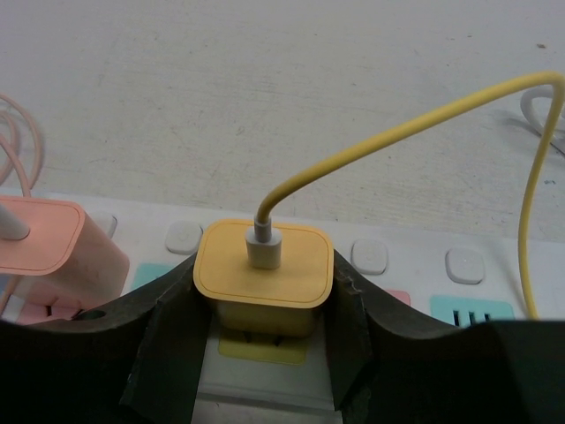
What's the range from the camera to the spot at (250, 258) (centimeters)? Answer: I'd say 10.3 centimeters.
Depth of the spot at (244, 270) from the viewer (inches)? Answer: 4.1 inches from the camera.
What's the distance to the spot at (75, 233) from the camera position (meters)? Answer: Somewhere near 0.107 meters.
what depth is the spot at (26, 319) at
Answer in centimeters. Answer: Somewhere near 13.1 centimeters.
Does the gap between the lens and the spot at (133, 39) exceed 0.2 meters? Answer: Yep.
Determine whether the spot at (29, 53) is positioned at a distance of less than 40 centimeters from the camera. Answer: Yep.
